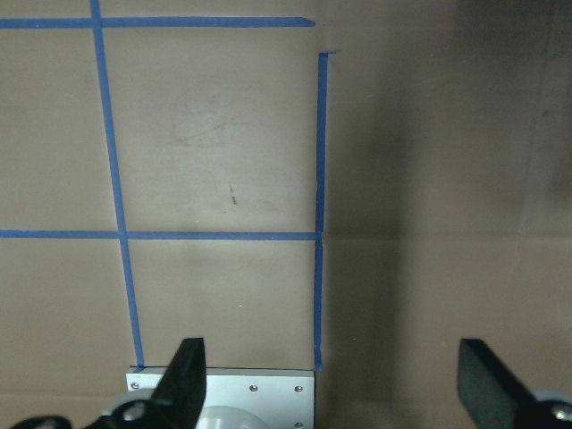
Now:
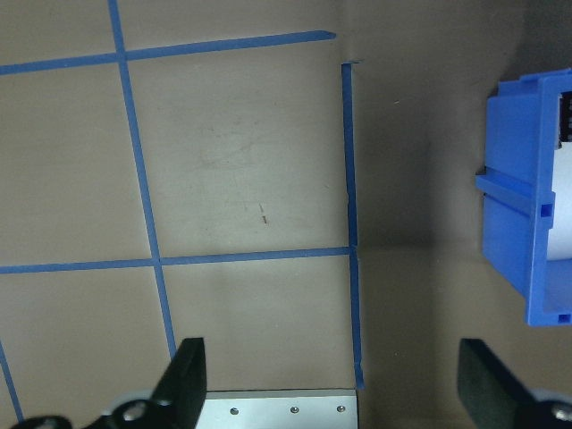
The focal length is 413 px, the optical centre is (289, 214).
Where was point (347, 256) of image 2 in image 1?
[313, 241]
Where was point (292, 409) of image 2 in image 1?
[251, 388]
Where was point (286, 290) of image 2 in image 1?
[251, 271]
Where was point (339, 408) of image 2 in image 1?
[296, 389]
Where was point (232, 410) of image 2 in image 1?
hidden
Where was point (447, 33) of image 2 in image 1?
[424, 30]
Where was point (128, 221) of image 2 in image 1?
[95, 192]
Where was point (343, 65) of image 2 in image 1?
[320, 54]
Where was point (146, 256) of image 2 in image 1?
[112, 228]
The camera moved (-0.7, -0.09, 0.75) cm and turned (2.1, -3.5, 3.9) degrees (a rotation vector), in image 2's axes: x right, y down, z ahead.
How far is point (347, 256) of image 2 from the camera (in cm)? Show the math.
Match in image 1: (313, 241)
Lens distortion: small
Corrected for the turn = (313, 241) rotated by (-2.1, 3.5, -3.9) degrees = (341, 254)
Disparity in x = 341 - 347 = -6 px, too small to triangulate
Depth by eye: about 48.8 cm
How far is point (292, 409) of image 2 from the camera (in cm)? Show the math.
Match in image 1: (251, 388)
Lens distortion: small
Corrected for the turn = (251, 388) rotated by (-2.1, 3.5, -3.9) degrees = (288, 407)
Disparity in x = 288 - 292 = -4 px, too small to triangulate
Depth by eye: about 54.4 cm
